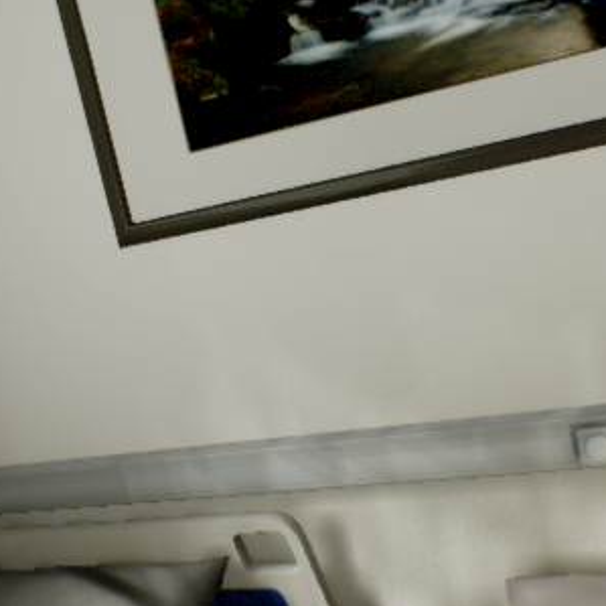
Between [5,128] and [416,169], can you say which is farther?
[5,128]

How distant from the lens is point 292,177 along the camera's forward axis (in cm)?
124

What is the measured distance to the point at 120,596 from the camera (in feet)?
4.19

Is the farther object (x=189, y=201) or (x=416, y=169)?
(x=189, y=201)

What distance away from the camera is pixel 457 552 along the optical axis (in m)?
1.35

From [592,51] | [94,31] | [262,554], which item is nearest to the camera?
[592,51]

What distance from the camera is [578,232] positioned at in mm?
1154

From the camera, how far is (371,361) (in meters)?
1.30

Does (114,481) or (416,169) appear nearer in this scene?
(416,169)

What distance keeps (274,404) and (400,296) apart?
351 millimetres

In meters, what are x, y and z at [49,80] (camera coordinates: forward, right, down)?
(1.32, -0.53, -0.47)

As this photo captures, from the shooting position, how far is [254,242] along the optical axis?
1296 millimetres

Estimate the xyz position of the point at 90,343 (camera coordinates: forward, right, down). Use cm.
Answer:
(144, -48, 9)

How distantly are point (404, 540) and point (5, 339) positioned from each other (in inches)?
39.2

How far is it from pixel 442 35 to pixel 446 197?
28 centimetres

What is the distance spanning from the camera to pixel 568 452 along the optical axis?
3.93ft

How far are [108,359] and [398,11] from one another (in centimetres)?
93

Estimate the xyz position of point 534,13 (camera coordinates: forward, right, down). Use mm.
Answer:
(1080, 384, -486)

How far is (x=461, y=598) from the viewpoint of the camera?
137cm

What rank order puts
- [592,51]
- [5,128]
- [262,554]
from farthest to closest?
[262,554] → [5,128] → [592,51]

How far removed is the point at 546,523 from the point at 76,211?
1144 millimetres

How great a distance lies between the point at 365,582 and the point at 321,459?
12.3 inches

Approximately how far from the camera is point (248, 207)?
1.25 m
